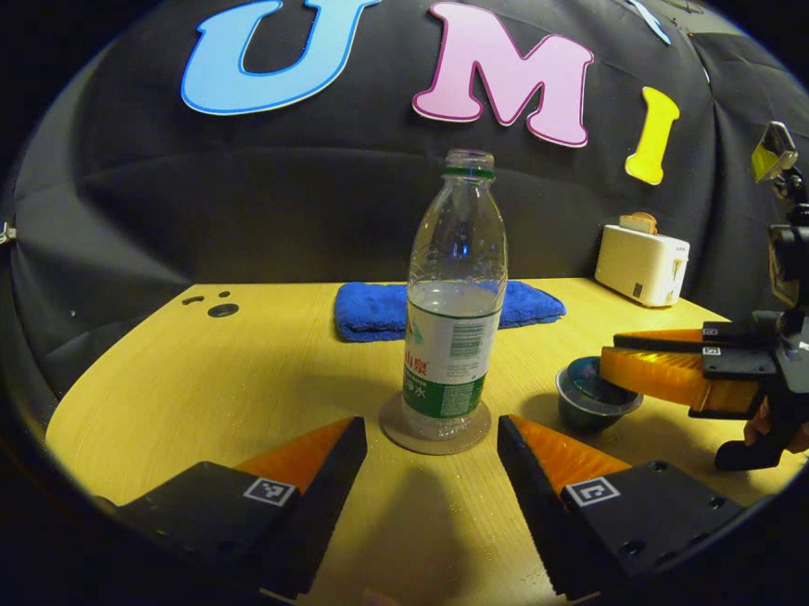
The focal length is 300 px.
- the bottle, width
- 5.4 centimetres
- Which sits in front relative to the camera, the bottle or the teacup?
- The bottle
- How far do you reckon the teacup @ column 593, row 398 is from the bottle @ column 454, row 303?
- 14.2 centimetres
